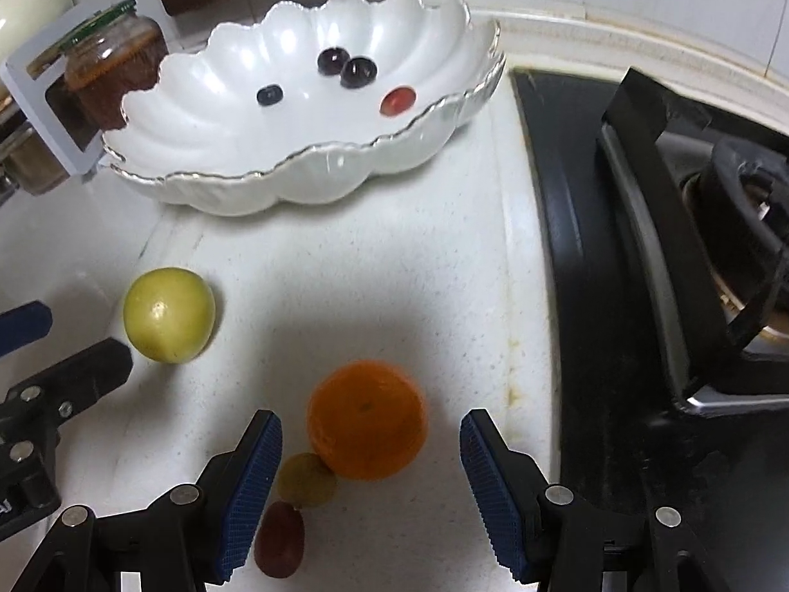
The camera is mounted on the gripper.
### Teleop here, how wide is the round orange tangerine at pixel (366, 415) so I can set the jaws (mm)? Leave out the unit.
42

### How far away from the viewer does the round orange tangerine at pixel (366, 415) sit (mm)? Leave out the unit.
133

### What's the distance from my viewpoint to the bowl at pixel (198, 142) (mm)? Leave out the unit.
278

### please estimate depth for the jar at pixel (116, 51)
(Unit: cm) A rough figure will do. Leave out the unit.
23

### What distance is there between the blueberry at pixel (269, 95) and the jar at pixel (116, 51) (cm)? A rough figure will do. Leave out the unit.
15

